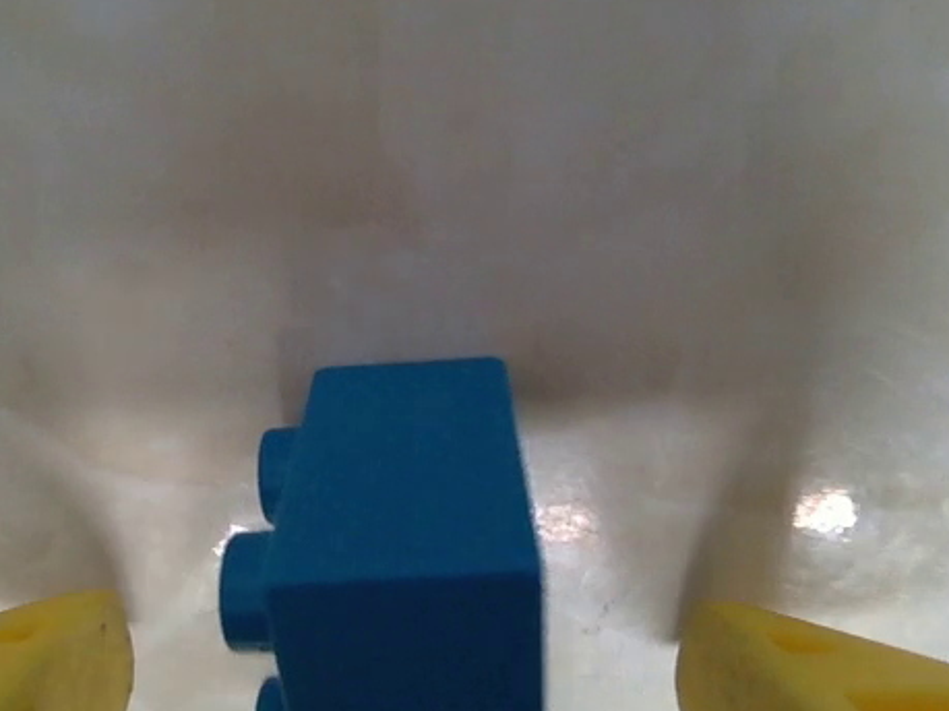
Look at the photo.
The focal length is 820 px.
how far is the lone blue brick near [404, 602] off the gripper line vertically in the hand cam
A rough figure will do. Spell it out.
three centimetres up
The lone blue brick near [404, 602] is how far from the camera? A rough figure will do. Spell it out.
six centimetres
